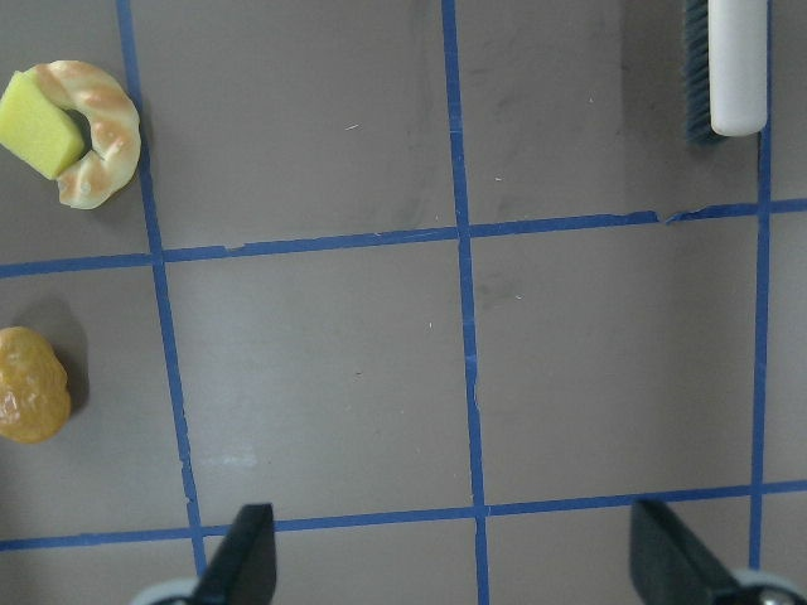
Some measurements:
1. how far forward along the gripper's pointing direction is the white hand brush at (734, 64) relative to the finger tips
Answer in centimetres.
Estimated 24.4 cm.
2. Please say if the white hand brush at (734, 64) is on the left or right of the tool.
Confirmed: right.
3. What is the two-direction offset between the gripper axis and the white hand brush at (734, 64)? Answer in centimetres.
Go 20.1 cm to the right and 19.1 cm up.
